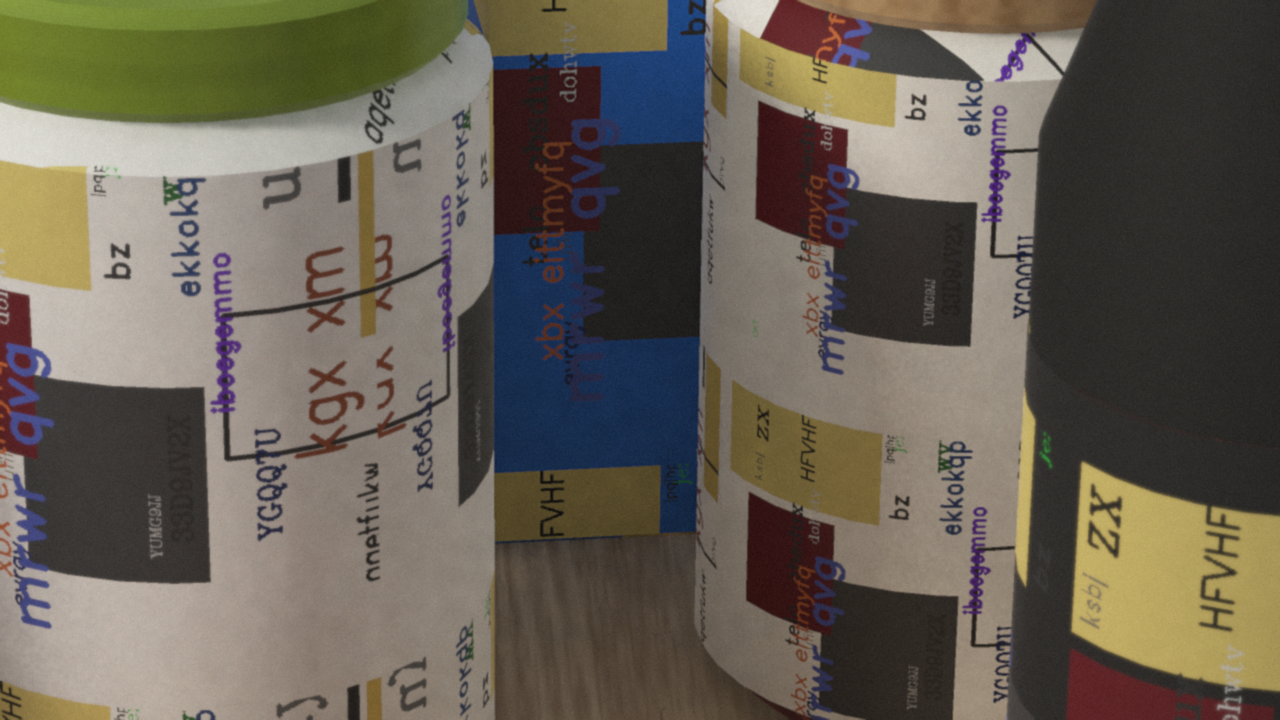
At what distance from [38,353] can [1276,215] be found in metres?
0.171

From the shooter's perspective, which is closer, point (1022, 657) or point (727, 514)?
point (1022, 657)

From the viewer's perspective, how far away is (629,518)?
2.266ft

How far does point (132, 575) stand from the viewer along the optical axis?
0.554 meters

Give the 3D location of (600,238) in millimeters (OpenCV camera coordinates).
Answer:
(-6, -19, 670)

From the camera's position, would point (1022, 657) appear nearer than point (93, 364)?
Yes

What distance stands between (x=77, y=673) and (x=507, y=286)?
133mm

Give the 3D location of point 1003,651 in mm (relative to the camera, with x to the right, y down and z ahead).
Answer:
(52, 42, 616)

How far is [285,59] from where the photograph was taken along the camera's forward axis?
0.531 metres

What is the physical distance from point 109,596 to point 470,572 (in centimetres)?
5.3

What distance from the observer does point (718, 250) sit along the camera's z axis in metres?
0.617

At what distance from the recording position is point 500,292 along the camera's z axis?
671mm

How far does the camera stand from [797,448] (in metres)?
0.612

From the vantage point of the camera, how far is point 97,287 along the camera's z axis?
537 millimetres

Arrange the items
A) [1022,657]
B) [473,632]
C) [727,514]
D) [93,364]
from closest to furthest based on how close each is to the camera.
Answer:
[1022,657]
[93,364]
[473,632]
[727,514]

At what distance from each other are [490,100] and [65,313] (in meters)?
0.065

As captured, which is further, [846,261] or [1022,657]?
[846,261]

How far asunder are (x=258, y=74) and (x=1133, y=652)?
0.134 m

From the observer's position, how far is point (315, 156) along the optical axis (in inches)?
21.08

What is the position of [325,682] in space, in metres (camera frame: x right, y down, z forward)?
(-0.041, 0.042, 0.565)

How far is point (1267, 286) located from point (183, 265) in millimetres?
148

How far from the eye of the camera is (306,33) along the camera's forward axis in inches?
20.91

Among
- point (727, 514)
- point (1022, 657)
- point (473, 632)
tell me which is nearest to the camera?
point (1022, 657)
